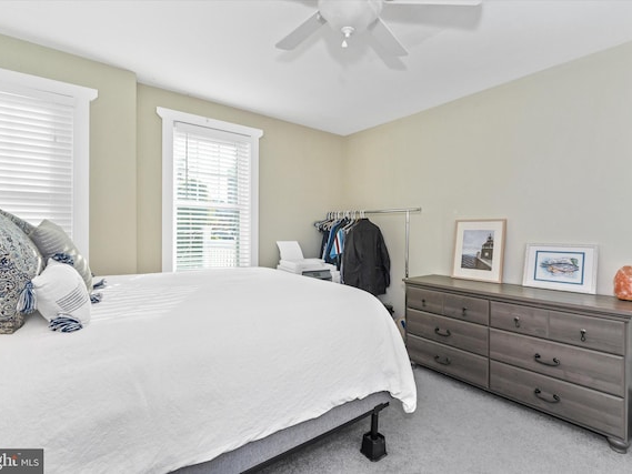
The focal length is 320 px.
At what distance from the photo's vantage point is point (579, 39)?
2.11 metres

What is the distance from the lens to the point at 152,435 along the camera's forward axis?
104 centimetres

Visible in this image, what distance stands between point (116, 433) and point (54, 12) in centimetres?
243

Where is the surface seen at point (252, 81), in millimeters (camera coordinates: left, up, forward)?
(555, 1366, 2838)

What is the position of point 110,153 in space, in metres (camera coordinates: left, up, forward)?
(1.67, 0.68, 2.66)

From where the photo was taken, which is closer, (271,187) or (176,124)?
(176,124)

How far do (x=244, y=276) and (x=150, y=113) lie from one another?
5.98 feet

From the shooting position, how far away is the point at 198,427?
1.13m

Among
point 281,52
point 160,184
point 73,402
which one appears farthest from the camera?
point 160,184

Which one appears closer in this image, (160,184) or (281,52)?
(281,52)

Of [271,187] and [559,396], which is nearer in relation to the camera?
[559,396]

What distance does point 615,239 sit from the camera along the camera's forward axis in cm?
217

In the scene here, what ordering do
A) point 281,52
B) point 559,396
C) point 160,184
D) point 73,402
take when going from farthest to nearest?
point 160,184, point 281,52, point 559,396, point 73,402

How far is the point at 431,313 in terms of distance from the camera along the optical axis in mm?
2762

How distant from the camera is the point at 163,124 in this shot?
303 cm

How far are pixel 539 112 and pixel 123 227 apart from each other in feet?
11.6

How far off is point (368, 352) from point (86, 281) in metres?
1.47

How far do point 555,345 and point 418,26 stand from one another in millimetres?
2215

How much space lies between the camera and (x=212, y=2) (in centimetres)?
188

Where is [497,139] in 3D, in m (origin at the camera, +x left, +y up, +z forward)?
(-1.61, 0.87, 2.83)

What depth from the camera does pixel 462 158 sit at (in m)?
3.08

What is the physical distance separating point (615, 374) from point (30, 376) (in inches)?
105

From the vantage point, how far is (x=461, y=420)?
210 cm
